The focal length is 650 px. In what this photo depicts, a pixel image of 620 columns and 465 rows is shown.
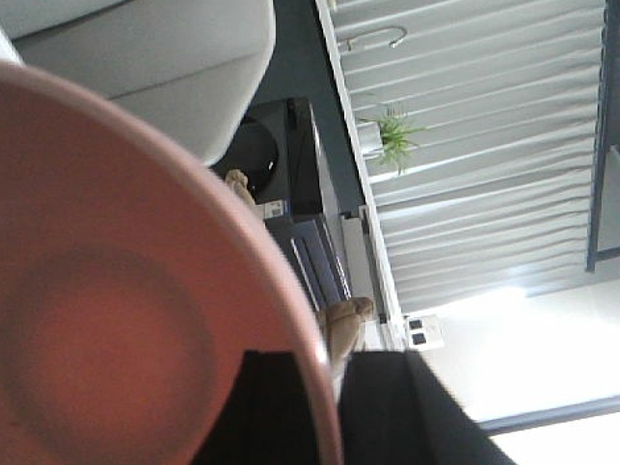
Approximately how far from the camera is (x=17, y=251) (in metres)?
0.149

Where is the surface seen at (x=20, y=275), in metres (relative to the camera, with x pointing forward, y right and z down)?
(0.151, -0.066, 0.010)

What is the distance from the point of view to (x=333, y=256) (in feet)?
6.050

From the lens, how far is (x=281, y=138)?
2014 mm

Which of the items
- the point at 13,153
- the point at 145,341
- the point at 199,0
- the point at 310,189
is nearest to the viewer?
the point at 13,153

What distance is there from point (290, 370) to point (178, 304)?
0.053 m

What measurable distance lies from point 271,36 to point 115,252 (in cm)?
94.1

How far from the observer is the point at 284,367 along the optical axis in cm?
10.3

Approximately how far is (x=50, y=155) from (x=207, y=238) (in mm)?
34

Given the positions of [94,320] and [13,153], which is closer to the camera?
[13,153]

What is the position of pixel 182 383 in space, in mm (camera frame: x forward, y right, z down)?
(151, -29, 35)

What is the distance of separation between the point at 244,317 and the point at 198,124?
2.943 ft

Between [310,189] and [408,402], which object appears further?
[310,189]

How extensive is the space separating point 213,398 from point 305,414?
63mm

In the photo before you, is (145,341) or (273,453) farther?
(145,341)

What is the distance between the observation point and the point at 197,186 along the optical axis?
99 millimetres

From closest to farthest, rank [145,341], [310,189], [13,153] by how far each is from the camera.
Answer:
[13,153] → [145,341] → [310,189]

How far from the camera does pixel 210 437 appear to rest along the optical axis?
0.087 m

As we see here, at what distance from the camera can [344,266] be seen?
209.3 centimetres

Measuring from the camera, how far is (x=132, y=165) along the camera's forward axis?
0.407ft

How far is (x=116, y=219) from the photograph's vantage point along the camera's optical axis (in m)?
0.140

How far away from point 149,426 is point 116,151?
0.223 ft

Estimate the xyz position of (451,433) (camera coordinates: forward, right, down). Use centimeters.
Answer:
(8.3, 1.8, 2.5)
